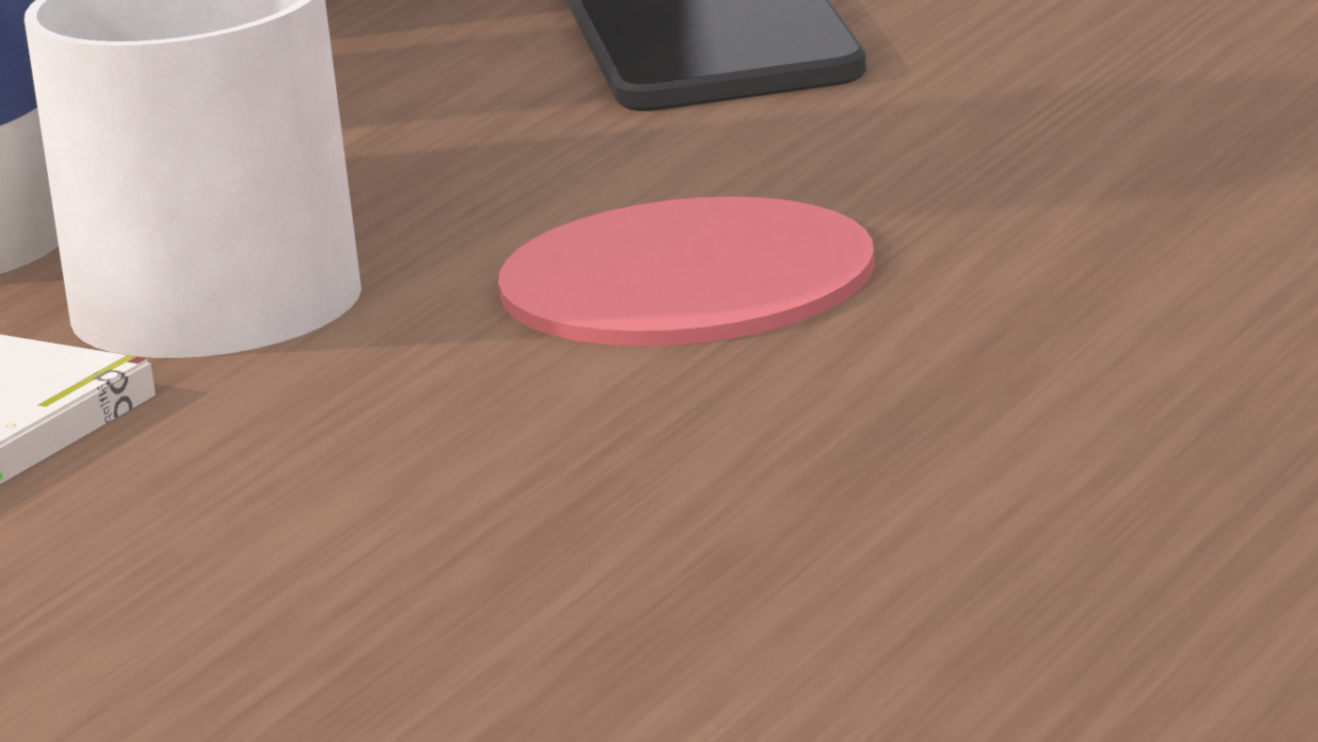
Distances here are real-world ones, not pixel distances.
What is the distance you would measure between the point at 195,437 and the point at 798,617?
193mm

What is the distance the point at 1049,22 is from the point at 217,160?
1.026 ft

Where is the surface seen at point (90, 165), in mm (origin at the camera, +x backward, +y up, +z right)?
(-1101, 51, -142)

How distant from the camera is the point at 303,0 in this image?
3.625 feet

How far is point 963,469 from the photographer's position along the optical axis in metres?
1.000

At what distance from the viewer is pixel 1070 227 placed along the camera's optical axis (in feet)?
3.744

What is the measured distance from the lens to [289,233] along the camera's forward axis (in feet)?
3.641

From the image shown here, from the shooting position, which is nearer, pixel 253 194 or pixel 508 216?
pixel 253 194

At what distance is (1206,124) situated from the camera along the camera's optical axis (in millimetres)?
1206

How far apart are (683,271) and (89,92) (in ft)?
0.516

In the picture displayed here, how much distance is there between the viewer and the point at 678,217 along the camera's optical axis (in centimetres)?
116.4

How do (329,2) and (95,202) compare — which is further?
(329,2)

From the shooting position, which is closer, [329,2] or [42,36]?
[42,36]

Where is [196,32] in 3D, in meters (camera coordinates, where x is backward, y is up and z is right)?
(-1.157, 0.089, -0.121)

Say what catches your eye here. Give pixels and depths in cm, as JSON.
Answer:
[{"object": "coaster", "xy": [686, 271], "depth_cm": 112.5}]

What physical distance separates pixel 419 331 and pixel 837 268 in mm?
107

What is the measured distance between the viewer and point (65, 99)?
1.099 metres

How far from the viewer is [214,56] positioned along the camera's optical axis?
108.5 centimetres
